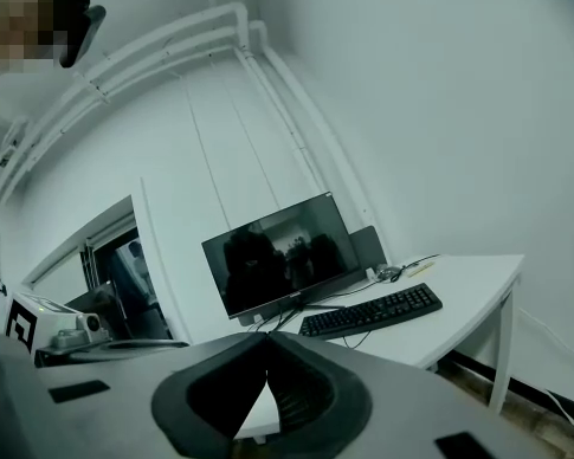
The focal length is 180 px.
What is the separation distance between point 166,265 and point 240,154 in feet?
2.732

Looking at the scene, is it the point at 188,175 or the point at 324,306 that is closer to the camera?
the point at 324,306

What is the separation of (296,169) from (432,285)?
893 mm

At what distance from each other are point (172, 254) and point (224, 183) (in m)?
0.538

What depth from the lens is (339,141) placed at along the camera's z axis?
1.067 metres

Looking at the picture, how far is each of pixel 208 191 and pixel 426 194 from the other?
116.0 cm

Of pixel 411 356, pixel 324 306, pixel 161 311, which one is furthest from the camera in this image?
pixel 161 311

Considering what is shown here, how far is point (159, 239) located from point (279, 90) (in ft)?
4.396

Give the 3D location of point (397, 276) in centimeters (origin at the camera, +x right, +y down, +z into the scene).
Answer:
(48.4, 19.5, 71.3)

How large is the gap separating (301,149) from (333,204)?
1.416 ft

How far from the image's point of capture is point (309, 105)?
1.078m

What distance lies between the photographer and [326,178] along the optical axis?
1056 mm

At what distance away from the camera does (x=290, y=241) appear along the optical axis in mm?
760

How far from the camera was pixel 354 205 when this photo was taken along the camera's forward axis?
99.3cm

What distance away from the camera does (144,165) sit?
3.355 feet

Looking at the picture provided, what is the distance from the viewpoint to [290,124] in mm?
1047

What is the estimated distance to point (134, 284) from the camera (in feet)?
3.743

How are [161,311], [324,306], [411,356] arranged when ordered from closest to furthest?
[411,356] → [324,306] → [161,311]

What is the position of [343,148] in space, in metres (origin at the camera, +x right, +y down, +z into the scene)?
(0.354, -0.501, 1.059)

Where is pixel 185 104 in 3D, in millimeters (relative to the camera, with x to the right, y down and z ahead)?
(-754, -987, 1117)

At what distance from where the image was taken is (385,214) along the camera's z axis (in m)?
0.993

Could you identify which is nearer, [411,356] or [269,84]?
[411,356]

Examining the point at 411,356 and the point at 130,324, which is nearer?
the point at 411,356
